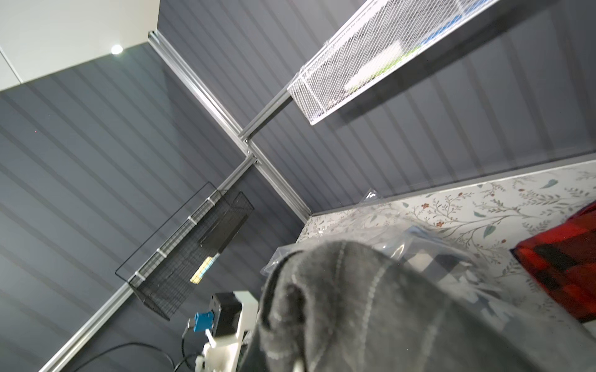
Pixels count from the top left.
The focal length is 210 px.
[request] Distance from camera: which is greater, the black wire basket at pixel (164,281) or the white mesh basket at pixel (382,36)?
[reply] black wire basket
